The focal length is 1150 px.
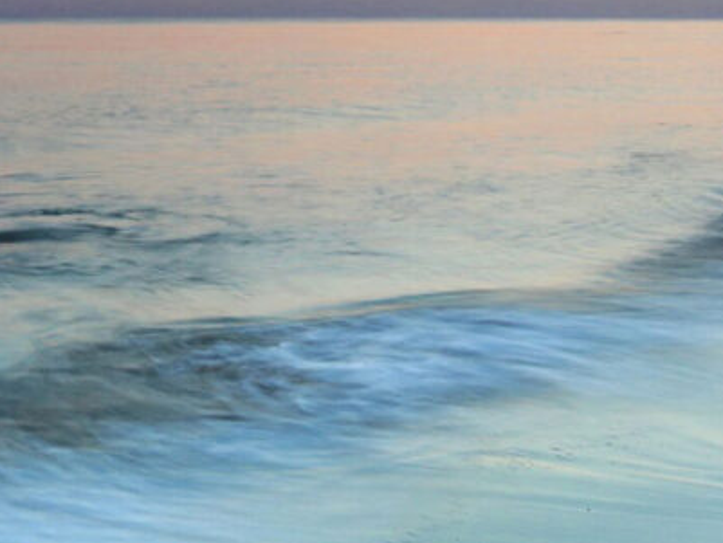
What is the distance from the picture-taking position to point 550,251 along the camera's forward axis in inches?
395

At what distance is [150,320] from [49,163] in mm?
10910

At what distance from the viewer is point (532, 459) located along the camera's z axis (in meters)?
4.30

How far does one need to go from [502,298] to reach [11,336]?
311 cm

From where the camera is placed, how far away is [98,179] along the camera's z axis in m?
16.1

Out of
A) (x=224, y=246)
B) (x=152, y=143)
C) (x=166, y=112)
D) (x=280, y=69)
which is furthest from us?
(x=280, y=69)

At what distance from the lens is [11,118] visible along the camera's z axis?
84.7 feet

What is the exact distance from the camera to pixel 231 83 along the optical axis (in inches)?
1550

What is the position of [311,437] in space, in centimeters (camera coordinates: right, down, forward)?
(-20, 70, 495)

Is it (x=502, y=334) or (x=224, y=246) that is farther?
(x=224, y=246)

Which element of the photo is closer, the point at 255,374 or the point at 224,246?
the point at 255,374

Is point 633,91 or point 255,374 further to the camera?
point 633,91

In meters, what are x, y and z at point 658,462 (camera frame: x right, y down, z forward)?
(1.08, 0.70, 4.10)

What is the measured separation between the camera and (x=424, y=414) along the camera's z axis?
5.13m

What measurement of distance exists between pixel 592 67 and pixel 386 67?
9.56m

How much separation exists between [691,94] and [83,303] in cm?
2880

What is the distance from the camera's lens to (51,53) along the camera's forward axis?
7109 cm

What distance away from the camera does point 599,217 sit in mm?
11977

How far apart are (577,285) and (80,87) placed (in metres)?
31.1

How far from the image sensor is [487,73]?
47461 mm

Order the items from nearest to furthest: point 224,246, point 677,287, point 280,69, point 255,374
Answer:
point 255,374
point 677,287
point 224,246
point 280,69

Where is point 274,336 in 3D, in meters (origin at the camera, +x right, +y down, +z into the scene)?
(-0.49, 0.38, 7.01)

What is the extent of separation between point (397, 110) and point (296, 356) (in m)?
22.4
